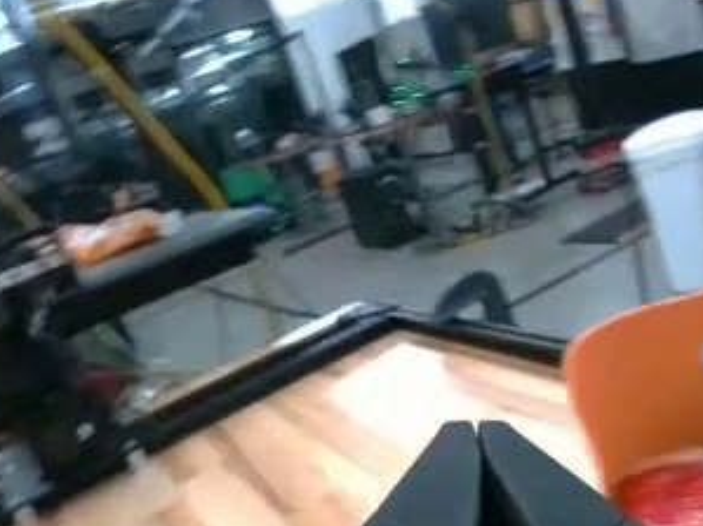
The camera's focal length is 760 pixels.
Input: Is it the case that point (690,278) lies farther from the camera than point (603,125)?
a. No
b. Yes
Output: a. No
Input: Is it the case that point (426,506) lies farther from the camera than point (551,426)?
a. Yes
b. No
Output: b. No
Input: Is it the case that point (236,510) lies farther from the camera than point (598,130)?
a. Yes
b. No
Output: b. No
